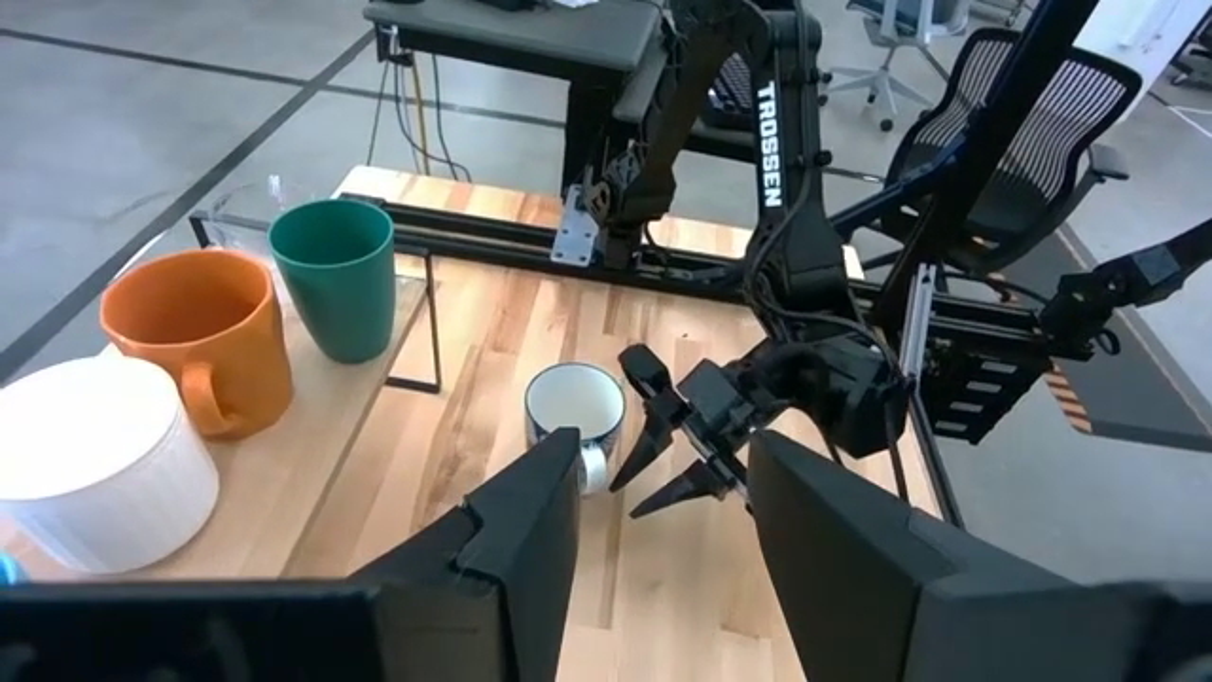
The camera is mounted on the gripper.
Input: To drag the teal-green cup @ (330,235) toward the middle of the image, which side of it do you hold, left or right?
A. right B. left
Output: A. right
Input: When the teal-green cup is dragged toward the photo's centre, which side of it leads, right or left?
A. right B. left
Output: A. right
Input: To slip past the orange mug without contact, should the gripper travel along the left or right part of the frame?
A. right B. left
Output: A. right
Input: Would a gripper nudging the orange mug straight to the image's closest side edge push it right or left?
A. left B. right
Output: A. left
